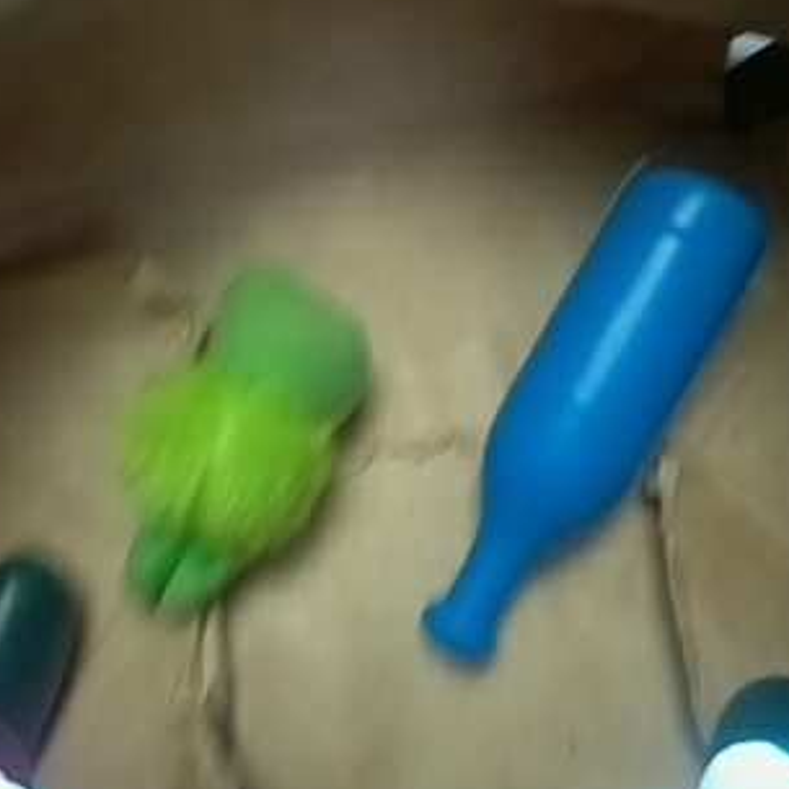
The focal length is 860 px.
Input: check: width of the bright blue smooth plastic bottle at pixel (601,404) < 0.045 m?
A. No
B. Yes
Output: B.
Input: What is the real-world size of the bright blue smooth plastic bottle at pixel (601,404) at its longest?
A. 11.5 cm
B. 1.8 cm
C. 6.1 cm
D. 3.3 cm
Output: A.
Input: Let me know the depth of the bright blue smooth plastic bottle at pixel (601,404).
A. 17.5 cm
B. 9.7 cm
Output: A.
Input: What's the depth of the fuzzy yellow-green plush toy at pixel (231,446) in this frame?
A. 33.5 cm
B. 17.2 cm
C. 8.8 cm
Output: B.
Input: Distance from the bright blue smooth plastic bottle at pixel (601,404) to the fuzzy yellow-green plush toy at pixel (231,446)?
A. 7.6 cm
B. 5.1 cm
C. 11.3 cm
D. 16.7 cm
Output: A.
